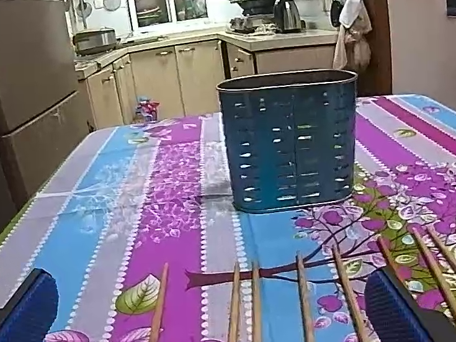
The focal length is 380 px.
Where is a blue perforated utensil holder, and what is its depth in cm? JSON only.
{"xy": [287, 124], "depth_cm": 38.7}
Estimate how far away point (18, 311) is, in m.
0.086
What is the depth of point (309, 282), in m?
0.308
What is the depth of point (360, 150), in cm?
54.6
